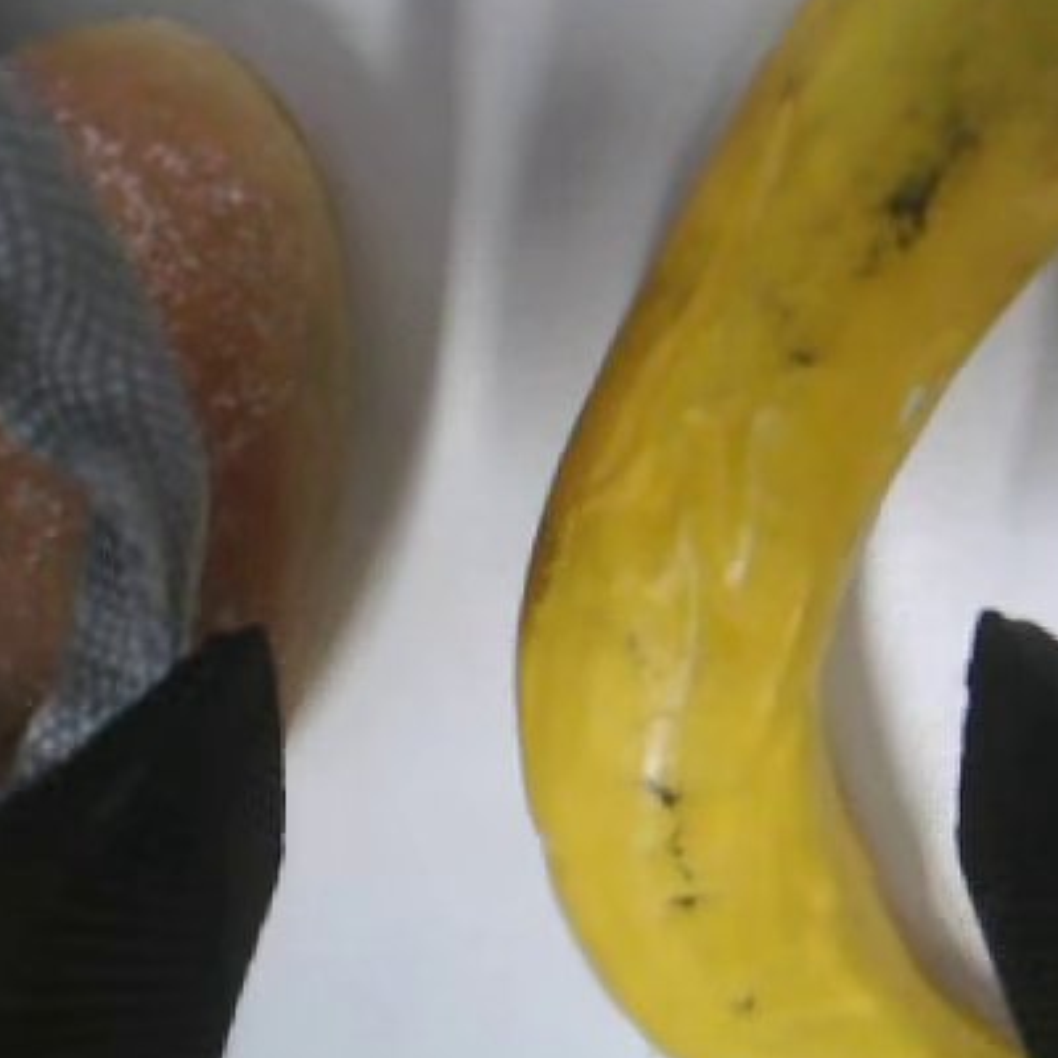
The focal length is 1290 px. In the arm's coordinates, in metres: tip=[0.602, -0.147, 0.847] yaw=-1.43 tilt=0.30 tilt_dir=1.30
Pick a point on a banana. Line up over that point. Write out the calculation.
Banana: at (1014, 19)
Where the gripper would land: (658, 640)
Error right in the image ≈ 0.031 m
Error up in the image ≈ 0.061 m
Image right, in the arm's axes = (cos(yaw), sin(yaw)) = (cos(-1.43), sin(-1.43)) = (0.140, -0.990)
Image up, in the arm's axes = (-sin(yaw), cos(yaw)) = (0.990, 0.140)
Move = error right * image right + error up * image up = 0.031 * (0.140, -0.990) + 0.061 * (0.990, 0.140) = (0.065, -0.022) m
Goal = tip + move = (0.602, -0.147) + (0.065, -0.022) = (0.667, -0.169) m
Distance to move = sqrt(0.065^2 + (-0.022)^2) = 0.069 m
Lined up before moving (within 0.02 m)? 0.069 >= 0.02, so no
